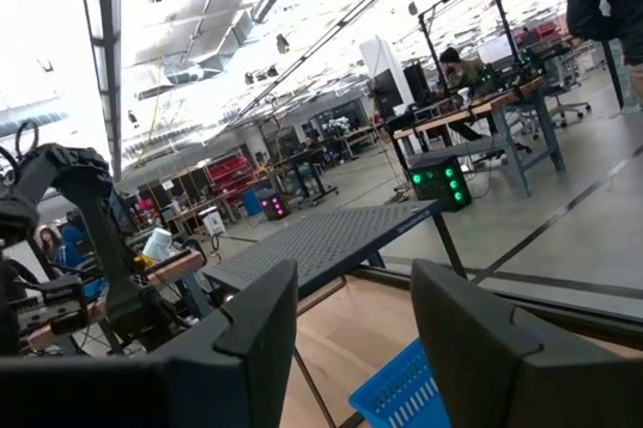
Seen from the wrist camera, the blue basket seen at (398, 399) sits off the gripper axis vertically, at 9.0 inches down.
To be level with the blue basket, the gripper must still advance 6.8 inches.
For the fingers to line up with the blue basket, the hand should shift 2.2 inches to the right.
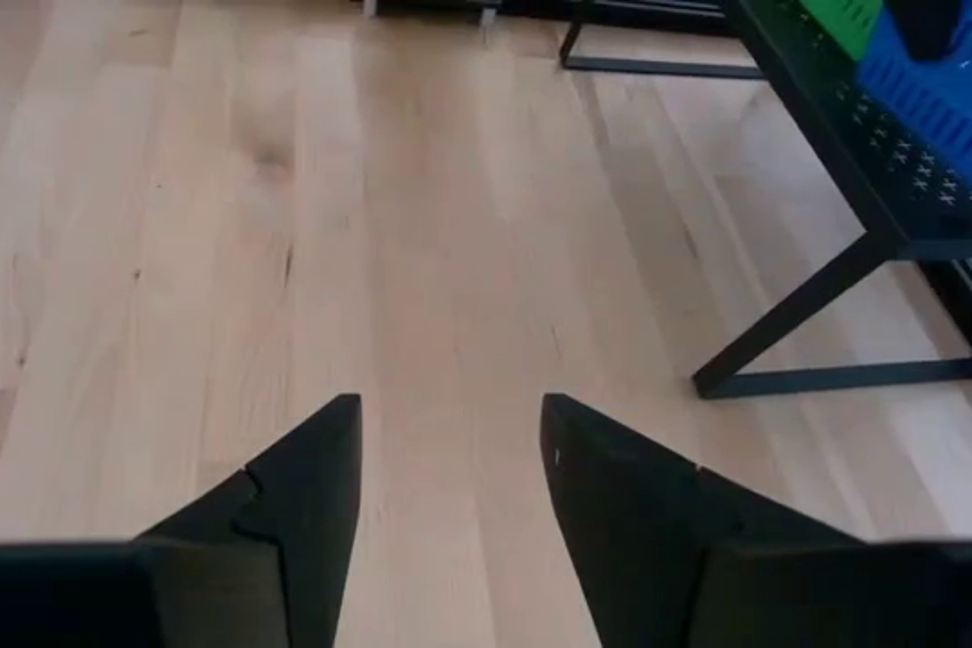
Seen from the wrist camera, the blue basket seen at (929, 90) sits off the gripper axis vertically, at 2.4 inches up.
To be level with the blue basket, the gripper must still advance 6.3 inches.
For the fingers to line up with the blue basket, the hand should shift 8.0 inches to the right.
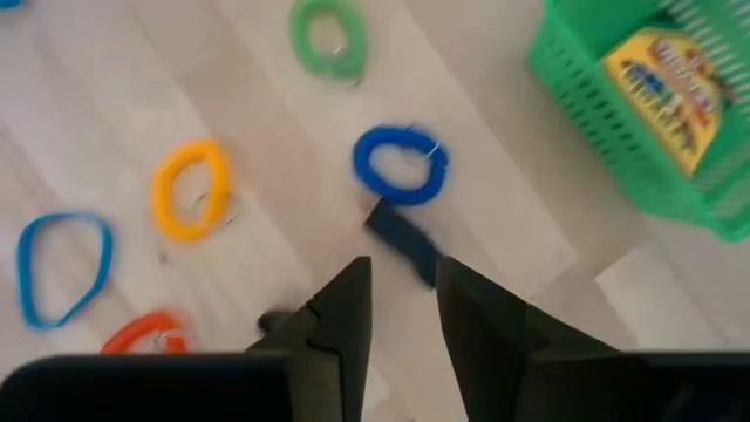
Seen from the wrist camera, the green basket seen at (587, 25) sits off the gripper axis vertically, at 3.2 inches up.
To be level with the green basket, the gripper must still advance 6.8 inches.
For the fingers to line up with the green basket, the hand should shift 5.0 inches to the right.
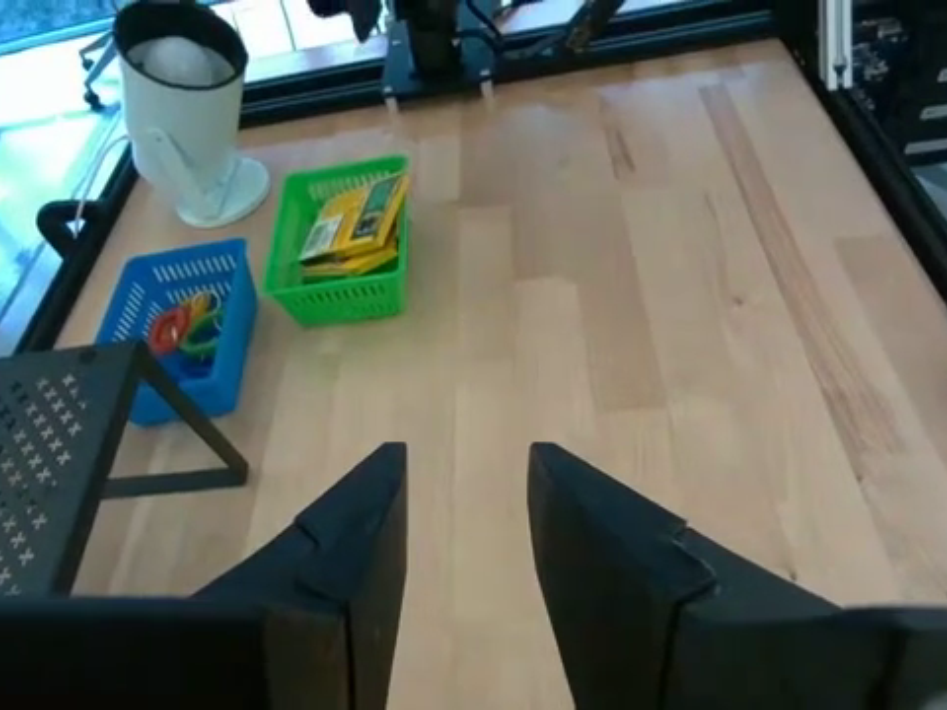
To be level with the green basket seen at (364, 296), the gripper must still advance 15.3 inches.
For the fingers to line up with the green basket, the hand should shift 1.8 inches to the left.
